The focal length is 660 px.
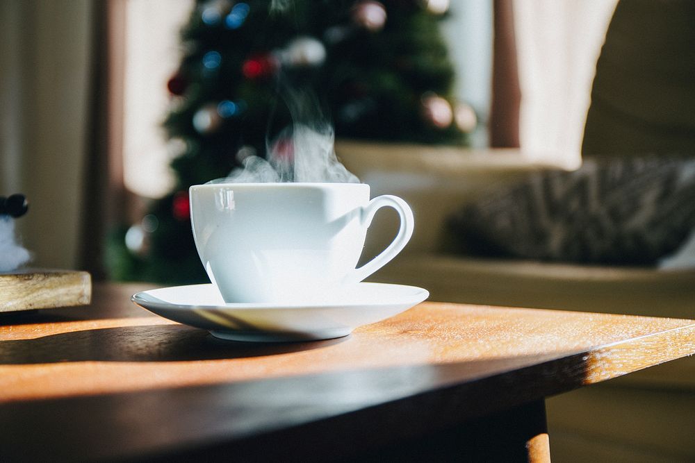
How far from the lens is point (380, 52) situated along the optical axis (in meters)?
2.63

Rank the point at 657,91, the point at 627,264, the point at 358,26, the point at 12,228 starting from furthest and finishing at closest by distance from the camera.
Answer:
1. the point at 358,26
2. the point at 657,91
3. the point at 627,264
4. the point at 12,228

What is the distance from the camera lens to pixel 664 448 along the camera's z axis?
89 cm

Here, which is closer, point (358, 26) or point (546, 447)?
point (546, 447)

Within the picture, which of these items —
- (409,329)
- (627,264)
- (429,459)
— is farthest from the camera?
(627,264)

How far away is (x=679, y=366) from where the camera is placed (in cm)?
88

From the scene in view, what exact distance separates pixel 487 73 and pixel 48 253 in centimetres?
221

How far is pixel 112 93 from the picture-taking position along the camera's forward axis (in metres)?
3.24

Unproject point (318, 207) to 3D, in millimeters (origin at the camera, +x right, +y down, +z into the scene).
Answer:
(-20, -16, 457)

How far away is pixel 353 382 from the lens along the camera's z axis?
1.05ft

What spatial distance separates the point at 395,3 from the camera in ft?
8.63

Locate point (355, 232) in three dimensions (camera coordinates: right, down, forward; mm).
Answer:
(6, 1, 485)

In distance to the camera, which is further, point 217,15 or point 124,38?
point 124,38

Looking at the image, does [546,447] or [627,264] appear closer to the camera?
[546,447]

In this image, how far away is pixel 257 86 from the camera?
2.44 meters

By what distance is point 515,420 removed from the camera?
449 mm

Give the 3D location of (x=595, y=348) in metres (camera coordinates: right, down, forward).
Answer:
(0.15, 0.07, 0.39)

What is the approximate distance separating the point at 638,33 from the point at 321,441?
1706 mm

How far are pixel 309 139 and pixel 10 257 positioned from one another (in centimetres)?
206

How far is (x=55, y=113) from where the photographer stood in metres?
3.10

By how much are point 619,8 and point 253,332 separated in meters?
1.67

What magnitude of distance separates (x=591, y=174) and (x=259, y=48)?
1.57m
